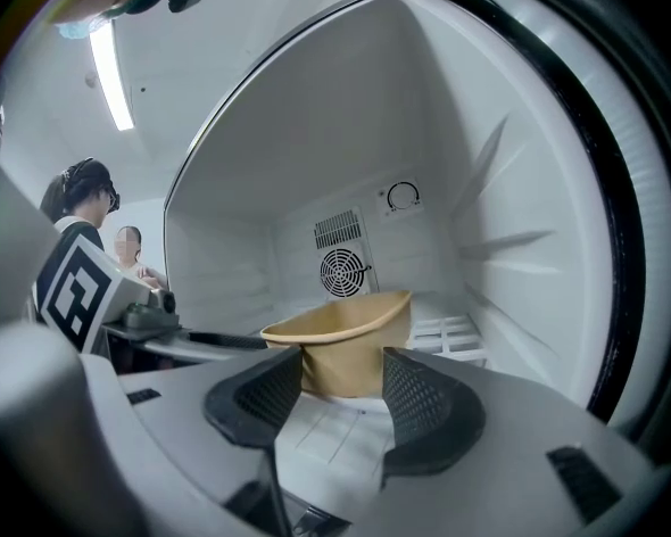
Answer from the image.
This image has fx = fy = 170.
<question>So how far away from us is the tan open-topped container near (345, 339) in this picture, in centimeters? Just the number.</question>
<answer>9.4</answer>
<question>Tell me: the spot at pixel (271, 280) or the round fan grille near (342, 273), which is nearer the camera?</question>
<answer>round fan grille near (342, 273)</answer>
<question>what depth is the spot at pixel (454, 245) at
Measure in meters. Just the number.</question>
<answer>0.190</answer>
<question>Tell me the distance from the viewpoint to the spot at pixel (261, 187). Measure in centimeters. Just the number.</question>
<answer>21.8</answer>
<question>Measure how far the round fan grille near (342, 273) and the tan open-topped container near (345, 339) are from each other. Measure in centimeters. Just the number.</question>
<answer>18.3</answer>
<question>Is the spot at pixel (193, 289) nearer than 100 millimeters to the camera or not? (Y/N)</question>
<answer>N</answer>
